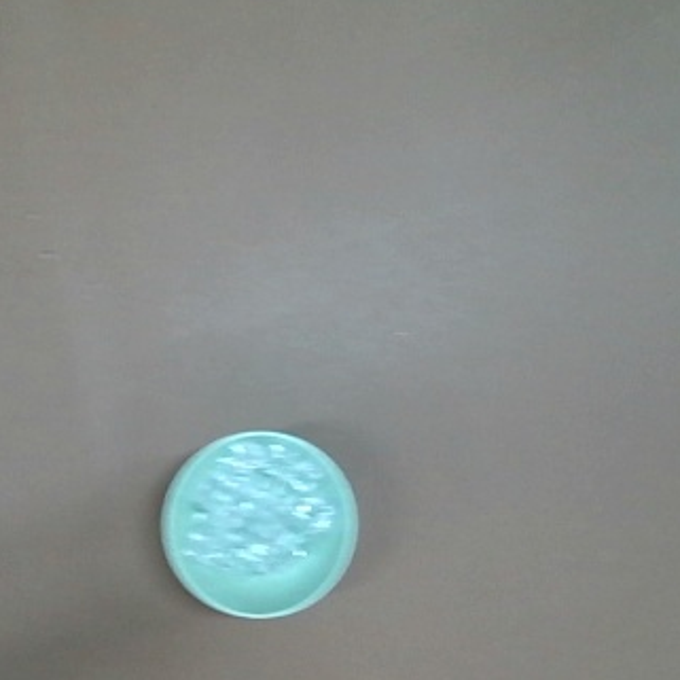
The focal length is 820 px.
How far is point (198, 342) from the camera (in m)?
0.621
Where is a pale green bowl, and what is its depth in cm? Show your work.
Pixel: (257, 596)
Endpoints: (162, 525), (356, 525)
Size in pixels = 356 - 162 = 194 px
Real size: about 13.9 cm
Depth = focal length * real size / size in pixels = 820 * 13.9 / 194 = 58.8 cm
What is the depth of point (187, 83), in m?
0.606
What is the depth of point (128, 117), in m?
0.606
